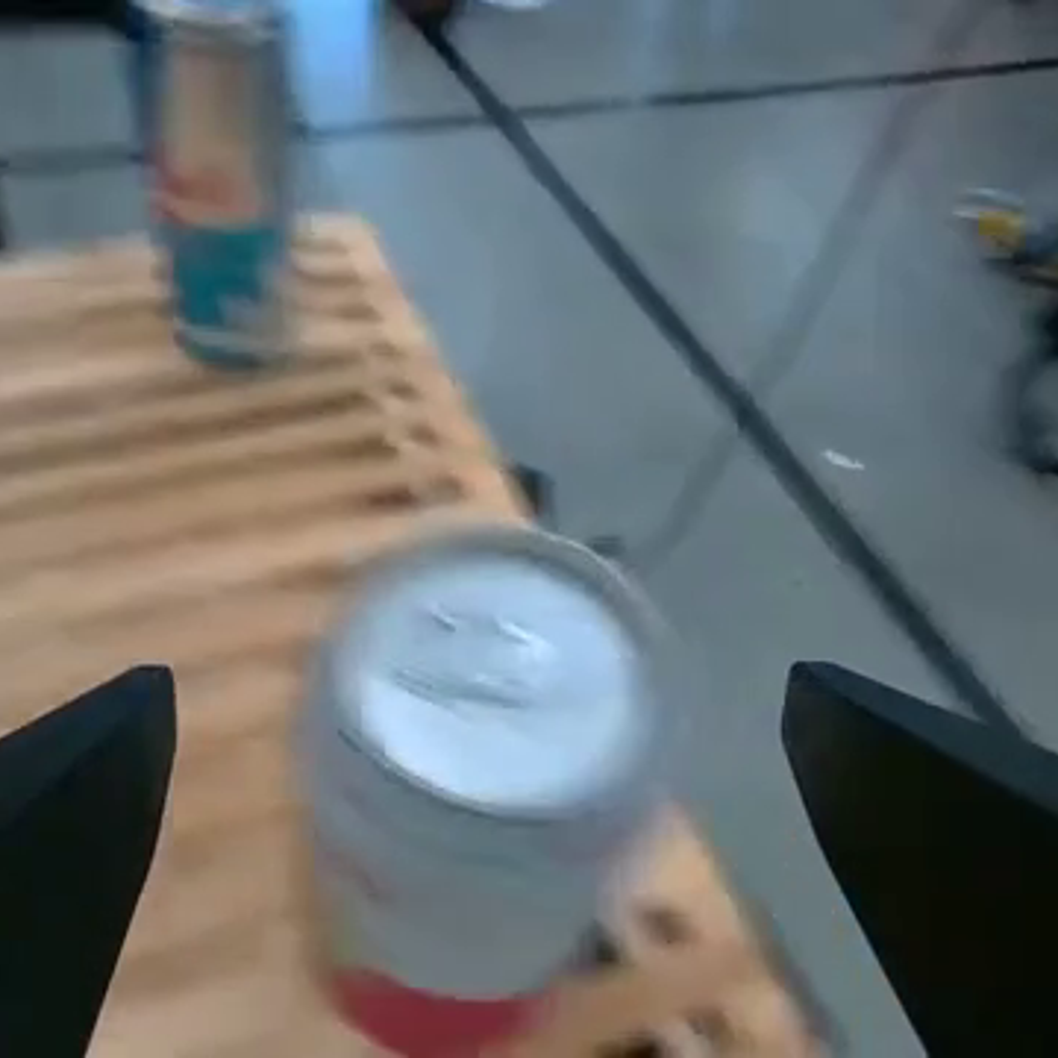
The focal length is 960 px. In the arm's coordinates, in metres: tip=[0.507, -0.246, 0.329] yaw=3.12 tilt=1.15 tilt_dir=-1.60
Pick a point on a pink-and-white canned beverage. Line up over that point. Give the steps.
Pink-and-white canned beverage: at (483, 718)
Where the gripper would land: (460, 873)
Error right in the picture ~ 0.004 m
Error up in the picture ~ 0.019 m
Picture right, in the arm's axes = (cos(yaw), sin(yaw)) = (cos(3.12), sin(3.12)) = (-1.000, 0.022)
Picture up, in the arm's axes = (-sin(yaw), cos(yaw)) = (-0.022, -1.000)
Move = error right * picture right + error up * picture up = 0.004 * (-1.000, 0.022) + 0.019 * (-0.022, -1.000) = (-0.004, -0.019) m
Target = tip + move = (0.507, -0.246) + (-0.004, -0.019) = (0.503, -0.265) m
Length of the move = sqrt((-0.004)**2 + (-0.019)**2) = 0.019 m
Lined up to begin with (within 0.02 m)? 0.019 < 0.02, so yes
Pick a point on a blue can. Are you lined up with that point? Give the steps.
Blue can: at (216, 101)
Where the gripper would land: (460, 873)
Error right in the picture ~ -0.070 m
Error up in the picture ~ 0.247 m
Picture right, in the arm's axes = (cos(yaw), sin(yaw)) = (cos(3.12), sin(3.12)) = (-1.000, 0.022)
Picture up, in the arm's axes = (-sin(yaw), cos(yaw)) = (-0.022, -1.000)
Move = error right * picture right + error up * picture up = -0.070 * (-1.000, 0.022) + 0.247 * (-0.022, -1.000) = (0.065, -0.249) m
Target = tip + move = (0.507, -0.246) + (0.065, -0.249) = (0.572, -0.495) m
Length of the move = sqrt(0.065**2 + (-0.249)**2) = 0.257 m
Lined up (within 0.02 m)? 0.257 >= 0.02, so no
